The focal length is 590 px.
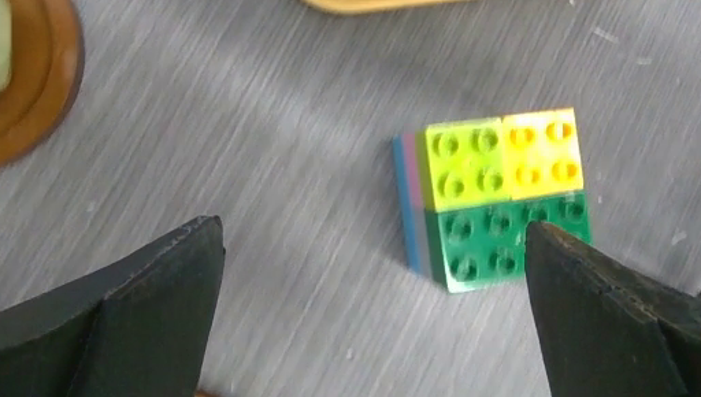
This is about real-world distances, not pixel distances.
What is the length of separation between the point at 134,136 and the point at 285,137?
66mm

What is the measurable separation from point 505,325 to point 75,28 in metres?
0.239

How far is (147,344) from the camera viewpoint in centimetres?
10.6

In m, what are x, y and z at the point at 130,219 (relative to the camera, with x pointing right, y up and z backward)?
(-0.096, -0.009, -0.265)

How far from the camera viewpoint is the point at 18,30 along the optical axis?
24.6cm

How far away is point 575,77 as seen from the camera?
0.295m

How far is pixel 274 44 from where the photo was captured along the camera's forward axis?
10.71 inches

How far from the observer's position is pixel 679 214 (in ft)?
1.003

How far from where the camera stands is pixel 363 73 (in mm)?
279

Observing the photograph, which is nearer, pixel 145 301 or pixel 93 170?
pixel 145 301

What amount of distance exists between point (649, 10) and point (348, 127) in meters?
0.175

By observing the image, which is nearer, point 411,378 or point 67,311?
point 67,311

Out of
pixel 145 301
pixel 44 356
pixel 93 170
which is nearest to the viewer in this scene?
pixel 44 356

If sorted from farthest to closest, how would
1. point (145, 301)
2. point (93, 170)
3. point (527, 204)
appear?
1. point (93, 170)
2. point (527, 204)
3. point (145, 301)

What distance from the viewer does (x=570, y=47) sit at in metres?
0.295

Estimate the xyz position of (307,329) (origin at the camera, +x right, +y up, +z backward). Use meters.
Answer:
(-0.019, -0.060, -0.278)

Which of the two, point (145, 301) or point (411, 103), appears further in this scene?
point (411, 103)

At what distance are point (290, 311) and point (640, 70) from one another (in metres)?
0.217

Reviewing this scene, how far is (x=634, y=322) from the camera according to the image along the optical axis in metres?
0.084

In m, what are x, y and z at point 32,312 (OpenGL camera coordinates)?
(-0.046, -0.017, -0.090)

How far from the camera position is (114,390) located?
0.094 m

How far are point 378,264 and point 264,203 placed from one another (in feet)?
0.198

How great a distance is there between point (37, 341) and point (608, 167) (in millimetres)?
284
